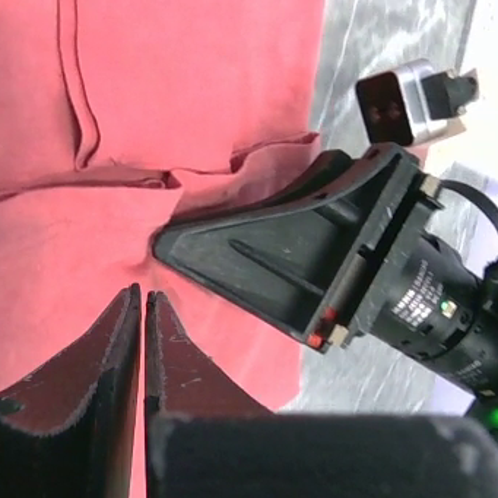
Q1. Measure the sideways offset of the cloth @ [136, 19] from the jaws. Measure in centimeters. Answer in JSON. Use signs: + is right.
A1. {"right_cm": -0.8}

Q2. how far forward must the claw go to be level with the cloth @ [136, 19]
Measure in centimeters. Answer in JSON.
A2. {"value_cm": 14.0}

